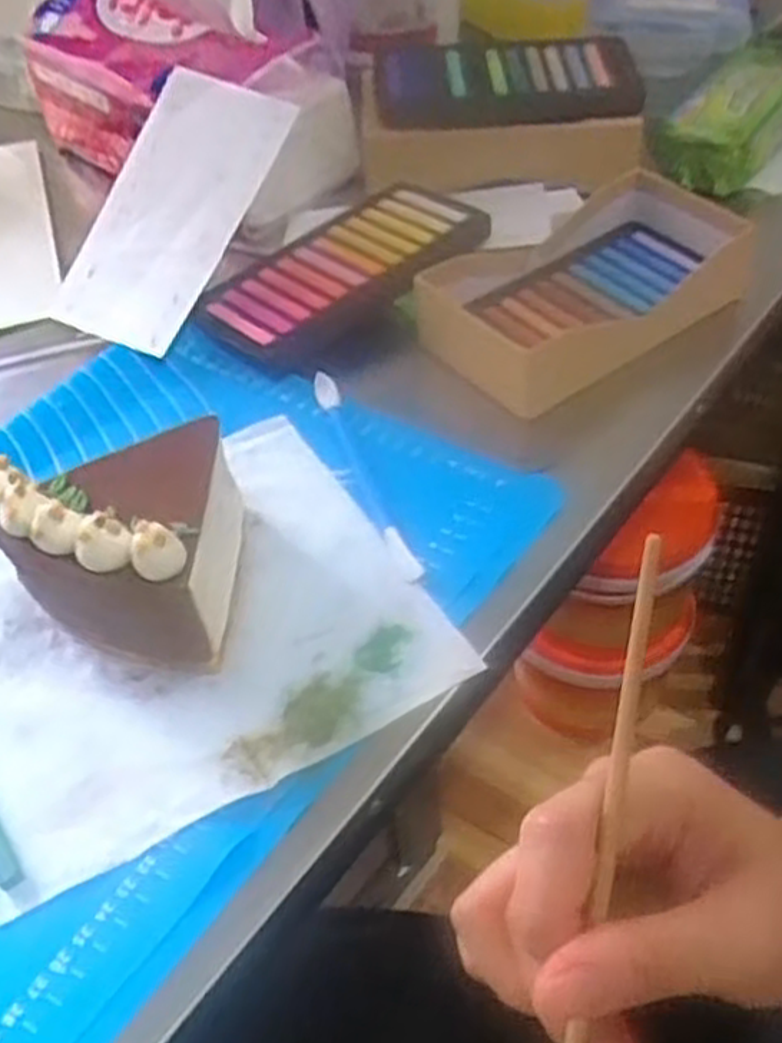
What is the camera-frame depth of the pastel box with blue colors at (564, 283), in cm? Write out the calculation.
Edges: (442, 364), (747, 220)
Actual span parallel to the image plane ≈ 17.7 cm
Span in pixels = √((747 - 442)² + (364 - 220)²) = 337 px
Focal length ≈ 990 px
Distance = focal length × actual span / span in pixels = 990 × 17.7 / 337 = 52.0 cm
